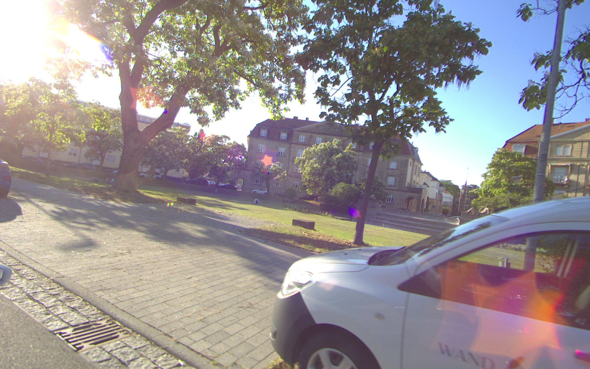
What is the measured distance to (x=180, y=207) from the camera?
42.3 ft

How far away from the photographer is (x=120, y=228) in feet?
24.5

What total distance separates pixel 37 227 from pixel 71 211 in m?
2.52

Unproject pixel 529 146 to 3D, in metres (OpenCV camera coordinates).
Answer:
(46.63, -8.87, 60.68)

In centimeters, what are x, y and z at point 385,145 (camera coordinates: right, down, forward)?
(292, -148, 990)

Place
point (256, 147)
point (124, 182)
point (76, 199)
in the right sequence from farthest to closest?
point (256, 147) → point (124, 182) → point (76, 199)

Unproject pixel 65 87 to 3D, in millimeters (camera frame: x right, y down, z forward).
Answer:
(-13847, -6070, 18196)

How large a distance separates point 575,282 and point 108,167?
88.0 metres

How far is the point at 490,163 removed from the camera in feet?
150

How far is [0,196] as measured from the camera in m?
9.84

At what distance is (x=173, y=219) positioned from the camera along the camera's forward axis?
31.8 ft

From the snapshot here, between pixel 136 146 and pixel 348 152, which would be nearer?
pixel 136 146

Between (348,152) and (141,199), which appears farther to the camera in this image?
(348,152)

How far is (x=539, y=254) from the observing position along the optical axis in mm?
1665

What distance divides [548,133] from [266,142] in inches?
3019

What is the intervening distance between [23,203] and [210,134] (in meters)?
51.7

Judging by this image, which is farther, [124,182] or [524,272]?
[124,182]

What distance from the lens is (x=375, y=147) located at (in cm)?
845

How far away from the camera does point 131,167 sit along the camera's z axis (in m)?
14.2

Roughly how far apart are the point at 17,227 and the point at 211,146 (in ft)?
170

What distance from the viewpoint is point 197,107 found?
1303 centimetres

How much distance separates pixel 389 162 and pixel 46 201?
447 inches

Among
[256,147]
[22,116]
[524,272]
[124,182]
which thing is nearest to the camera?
[524,272]
